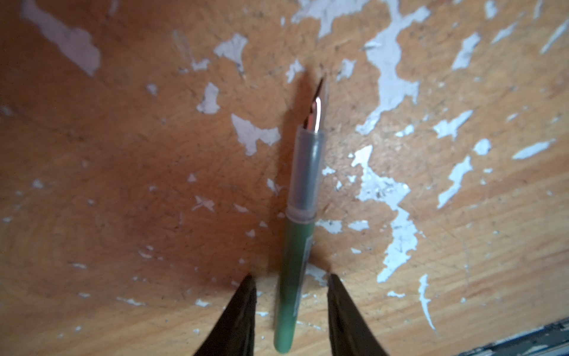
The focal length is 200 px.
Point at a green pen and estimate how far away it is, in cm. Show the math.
Pixel: (301, 218)
Edge pixels: (286, 212), (315, 216)
Apparent span = sqrt((315 - 286)^2 + (216 - 212)^2) = 29 px
Physical span ≈ 1.1 cm
Distance = focal length * physical span / apparent span = 200 * 1.1 / 29 = 7.6 cm
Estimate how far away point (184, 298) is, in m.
0.093
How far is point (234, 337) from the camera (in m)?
0.061
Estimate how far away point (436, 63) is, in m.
0.065
